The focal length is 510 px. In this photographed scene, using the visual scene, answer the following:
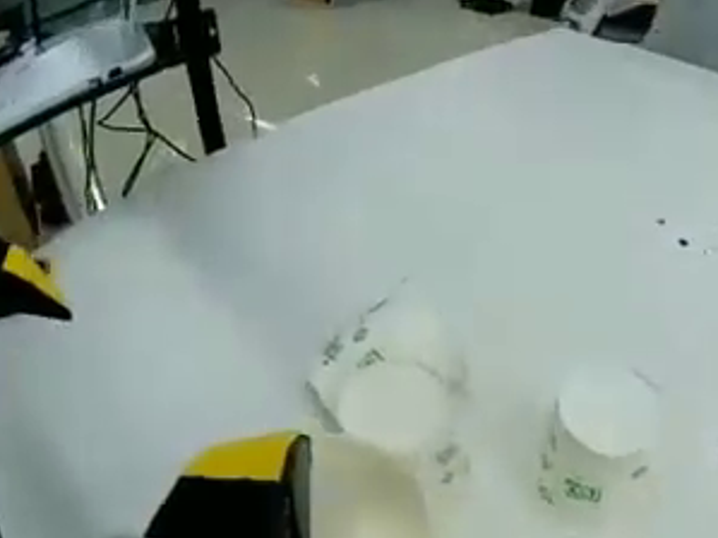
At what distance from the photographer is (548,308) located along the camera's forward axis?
14.55 inches

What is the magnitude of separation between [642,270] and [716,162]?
0.27 meters

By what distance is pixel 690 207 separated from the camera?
0.44m

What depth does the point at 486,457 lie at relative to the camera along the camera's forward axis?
0.936ft

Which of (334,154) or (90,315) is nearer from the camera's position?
(90,315)

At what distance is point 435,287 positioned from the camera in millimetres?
404

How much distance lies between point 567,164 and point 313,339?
35.3 cm

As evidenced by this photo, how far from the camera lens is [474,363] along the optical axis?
34.1cm

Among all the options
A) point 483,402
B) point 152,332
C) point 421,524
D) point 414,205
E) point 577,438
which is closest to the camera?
point 421,524

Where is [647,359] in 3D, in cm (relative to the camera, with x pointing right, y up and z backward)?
(20.0, -7.1, -31.6)

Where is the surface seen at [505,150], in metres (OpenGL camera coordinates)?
(0.171, 0.141, -0.567)

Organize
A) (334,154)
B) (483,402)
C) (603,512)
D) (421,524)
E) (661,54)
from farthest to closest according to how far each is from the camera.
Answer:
1. (661,54)
2. (334,154)
3. (483,402)
4. (603,512)
5. (421,524)

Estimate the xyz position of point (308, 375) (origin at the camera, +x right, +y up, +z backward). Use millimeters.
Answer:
(-38, -75, -352)

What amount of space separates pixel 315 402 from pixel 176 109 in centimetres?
282.4

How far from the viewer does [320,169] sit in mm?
569

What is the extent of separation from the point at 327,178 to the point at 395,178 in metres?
0.08

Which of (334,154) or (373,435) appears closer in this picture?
(373,435)

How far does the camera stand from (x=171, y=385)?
356 mm

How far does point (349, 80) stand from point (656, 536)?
2.81 meters

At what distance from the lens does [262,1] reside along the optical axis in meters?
4.90

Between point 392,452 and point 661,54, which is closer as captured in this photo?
point 392,452

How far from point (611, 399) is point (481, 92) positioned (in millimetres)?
600

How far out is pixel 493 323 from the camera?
367 millimetres
